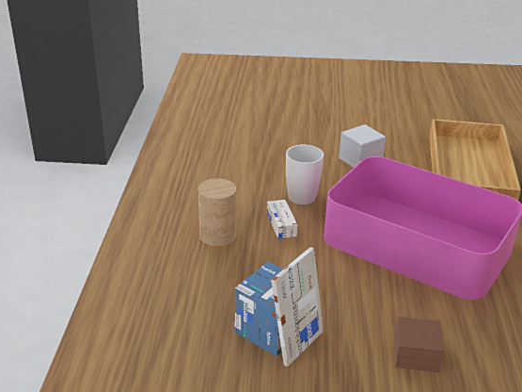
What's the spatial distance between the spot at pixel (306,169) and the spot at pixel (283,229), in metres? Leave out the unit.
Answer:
0.10
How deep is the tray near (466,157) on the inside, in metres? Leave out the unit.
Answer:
0.03
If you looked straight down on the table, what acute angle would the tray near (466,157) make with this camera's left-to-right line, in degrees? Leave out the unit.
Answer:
81
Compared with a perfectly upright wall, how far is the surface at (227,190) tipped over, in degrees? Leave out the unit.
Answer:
89
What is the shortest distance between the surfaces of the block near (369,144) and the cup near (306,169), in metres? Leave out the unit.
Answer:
0.10
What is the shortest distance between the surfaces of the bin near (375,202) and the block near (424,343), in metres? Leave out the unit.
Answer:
0.10
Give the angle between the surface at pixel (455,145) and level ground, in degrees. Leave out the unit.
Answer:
0
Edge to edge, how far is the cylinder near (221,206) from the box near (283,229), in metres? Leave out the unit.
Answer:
0.06
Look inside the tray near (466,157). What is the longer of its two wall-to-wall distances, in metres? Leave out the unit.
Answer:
0.21
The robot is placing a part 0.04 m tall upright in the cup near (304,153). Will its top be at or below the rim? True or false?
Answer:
true
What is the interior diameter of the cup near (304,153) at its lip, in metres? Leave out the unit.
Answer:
0.05
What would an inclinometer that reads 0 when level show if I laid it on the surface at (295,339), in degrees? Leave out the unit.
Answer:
79
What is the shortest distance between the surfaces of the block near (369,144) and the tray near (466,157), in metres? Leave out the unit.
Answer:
0.08
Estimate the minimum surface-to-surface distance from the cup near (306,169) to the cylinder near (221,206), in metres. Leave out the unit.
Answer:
0.11
